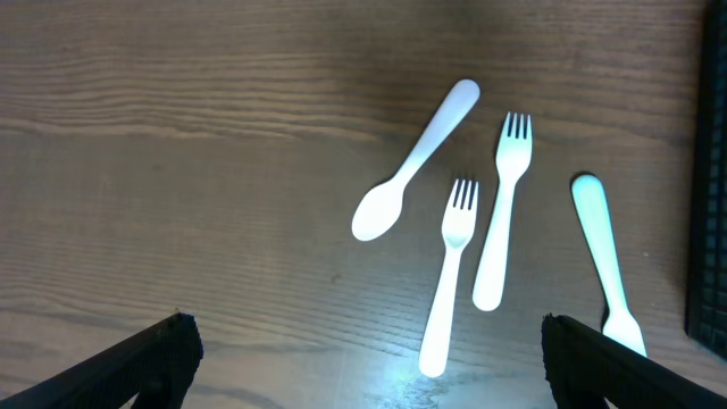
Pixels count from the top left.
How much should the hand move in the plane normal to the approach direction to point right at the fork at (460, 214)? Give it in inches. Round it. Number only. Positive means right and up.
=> [3, -3]
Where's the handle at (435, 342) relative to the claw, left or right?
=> right
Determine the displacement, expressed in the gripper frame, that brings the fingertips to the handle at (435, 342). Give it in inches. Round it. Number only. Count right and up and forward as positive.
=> [2, -6, 6]
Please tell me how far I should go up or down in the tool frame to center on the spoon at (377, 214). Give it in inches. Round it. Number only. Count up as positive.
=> -3
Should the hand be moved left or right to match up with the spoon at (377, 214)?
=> right
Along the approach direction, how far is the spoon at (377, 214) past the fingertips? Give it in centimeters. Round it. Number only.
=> 21
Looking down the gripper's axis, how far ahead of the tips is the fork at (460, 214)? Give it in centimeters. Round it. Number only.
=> 20
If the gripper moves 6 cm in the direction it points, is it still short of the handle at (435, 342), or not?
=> yes
